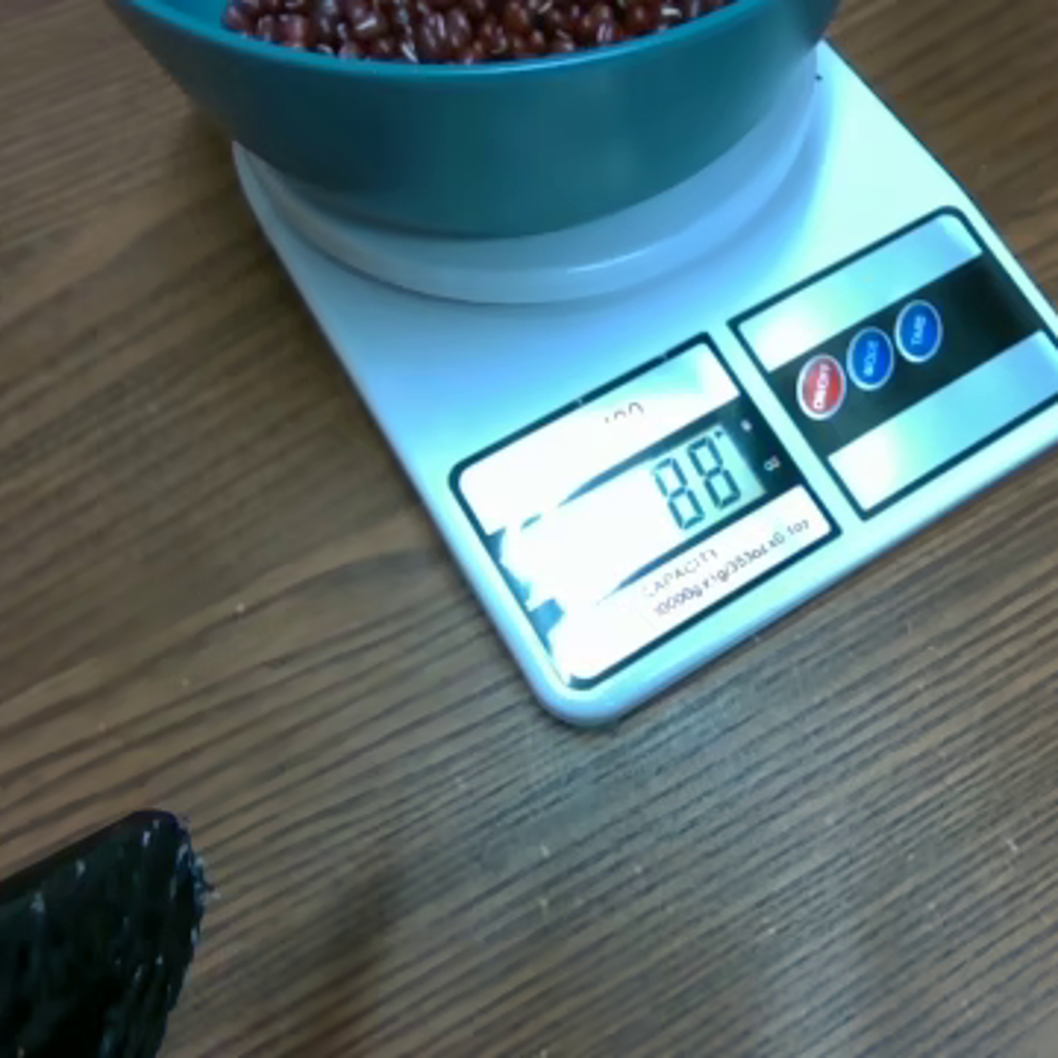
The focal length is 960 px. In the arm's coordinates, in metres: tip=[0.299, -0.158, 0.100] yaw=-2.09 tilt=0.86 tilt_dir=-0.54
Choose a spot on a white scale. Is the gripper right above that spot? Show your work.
White scale: pixel (703, 386)
Going straight down, the gripper lands at: (642, 905)
Error right in the image ~ 0.012 m
Error up in the image ~ 0.108 m
Image right, in the arm's axes = (cos(yaw), sin(yaw)) = (cos(-2.09), sin(-2.09)) = (-0.496, -0.868)
Image up, in the arm's axes = (-sin(yaw), cos(yaw)) = (0.868, -0.496)
Move = error right * image right + error up * image up = 0.012 * (-0.496, -0.868) + 0.108 * (0.868, -0.496) = (0.088, -0.064) m
Target = tip + move = (0.299, -0.158) + (0.088, -0.064) = (0.387, -0.222) m
Length of the move = sqrt(0.088**2 + (-0.064)**2) = 0.109 m
Lined up (within 0.02 m)? 0.109 >= 0.02, so no
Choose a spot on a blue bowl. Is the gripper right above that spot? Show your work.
Blue bowl: pixel (515, 148)
Going straight down, the gripper lands at: (642, 905)
Error right in the image ~ -0.023 m
Error up in the image ~ 0.116 m
Image right, in the arm's axes = (cos(yaw), sin(yaw)) = (cos(-2.09), sin(-2.09)) = (-0.496, -0.868)
Image up, in the arm's axes = (-sin(yaw), cos(yaw)) = (0.868, -0.496)
Move = error right * image right + error up * image up = -0.023 * (-0.496, -0.868) + 0.116 * (0.868, -0.496) = (0.112, -0.038) m
Target = tip + move = (0.299, -0.158) + (0.112, -0.038) = (0.411, -0.196) m
Length of the move = sqrt(0.112**2 + (-0.038)**2) = 0.118 m
Lined up (within 0.02 m)? 0.118 >= 0.02, so no
